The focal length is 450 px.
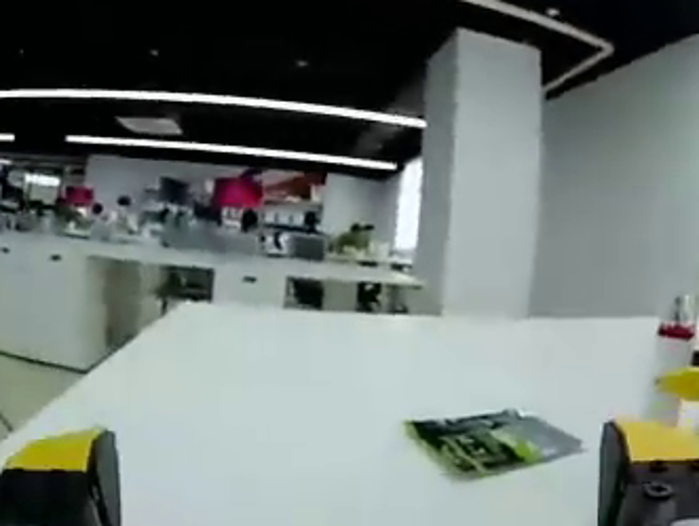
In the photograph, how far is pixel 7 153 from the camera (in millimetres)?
4298

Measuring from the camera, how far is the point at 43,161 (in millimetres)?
4422

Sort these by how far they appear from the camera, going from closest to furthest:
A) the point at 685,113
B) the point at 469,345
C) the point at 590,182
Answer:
the point at 469,345 → the point at 685,113 → the point at 590,182

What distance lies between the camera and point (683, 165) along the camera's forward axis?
2.050m

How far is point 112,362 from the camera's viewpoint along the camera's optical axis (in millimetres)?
460

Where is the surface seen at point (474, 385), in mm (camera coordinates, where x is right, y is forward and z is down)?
(187, 642, 187)

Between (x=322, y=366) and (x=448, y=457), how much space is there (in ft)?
0.913

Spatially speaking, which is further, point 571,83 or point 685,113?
point 571,83

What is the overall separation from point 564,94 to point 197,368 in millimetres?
3491

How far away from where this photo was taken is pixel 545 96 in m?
3.308

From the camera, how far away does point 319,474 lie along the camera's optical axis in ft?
1.079

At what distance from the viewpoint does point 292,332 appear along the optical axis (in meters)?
0.806

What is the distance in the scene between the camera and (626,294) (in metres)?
2.383

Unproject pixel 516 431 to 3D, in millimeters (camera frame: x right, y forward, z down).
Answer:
(189, 463, 196)

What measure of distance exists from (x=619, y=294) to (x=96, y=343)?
317.7 centimetres

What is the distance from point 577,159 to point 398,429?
3.077 meters

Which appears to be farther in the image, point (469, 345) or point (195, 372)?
point (469, 345)

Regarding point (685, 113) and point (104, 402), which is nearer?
point (104, 402)

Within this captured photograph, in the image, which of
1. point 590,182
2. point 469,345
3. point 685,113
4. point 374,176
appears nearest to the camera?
point 469,345

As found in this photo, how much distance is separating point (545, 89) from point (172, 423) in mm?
3805

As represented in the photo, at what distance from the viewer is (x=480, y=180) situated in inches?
115.31

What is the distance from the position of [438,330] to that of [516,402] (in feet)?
1.624

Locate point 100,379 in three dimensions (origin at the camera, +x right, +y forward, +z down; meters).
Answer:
(-0.259, 0.406, 0.126)
